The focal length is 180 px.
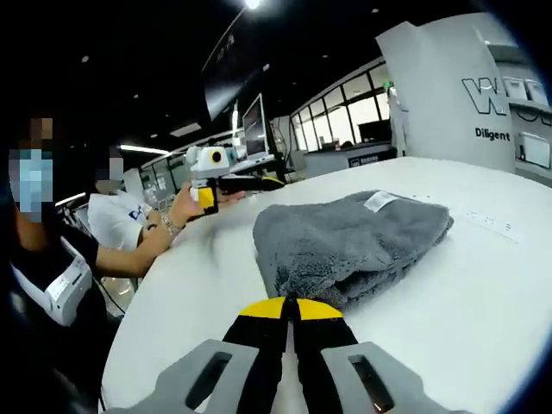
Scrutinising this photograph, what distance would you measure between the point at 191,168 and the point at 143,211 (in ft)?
1.949

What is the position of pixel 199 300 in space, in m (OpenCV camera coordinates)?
(-0.108, 0.108, 0.192)

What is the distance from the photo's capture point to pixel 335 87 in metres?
3.635

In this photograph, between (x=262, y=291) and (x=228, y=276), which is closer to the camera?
(x=262, y=291)

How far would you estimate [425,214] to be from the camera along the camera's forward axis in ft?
0.548

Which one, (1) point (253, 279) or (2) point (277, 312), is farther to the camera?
(1) point (253, 279)

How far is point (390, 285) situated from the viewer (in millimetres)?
150

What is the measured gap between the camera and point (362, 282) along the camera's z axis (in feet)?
0.442

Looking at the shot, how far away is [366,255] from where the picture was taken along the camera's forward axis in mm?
139

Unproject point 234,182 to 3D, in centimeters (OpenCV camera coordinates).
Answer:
(-10.4, -6.6, 35.4)

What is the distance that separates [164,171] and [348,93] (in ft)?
19.724

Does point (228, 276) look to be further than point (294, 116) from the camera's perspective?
No

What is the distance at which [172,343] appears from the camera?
126 millimetres

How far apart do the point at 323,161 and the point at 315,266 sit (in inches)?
100.95

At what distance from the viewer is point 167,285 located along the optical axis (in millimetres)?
231

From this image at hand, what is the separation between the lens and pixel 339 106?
3.917 m

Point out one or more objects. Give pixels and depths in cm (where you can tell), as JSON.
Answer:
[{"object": "seated person", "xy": [52, 259]}, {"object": "towel", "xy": [345, 241], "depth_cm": 16.3}]

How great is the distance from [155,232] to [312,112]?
5.920 metres
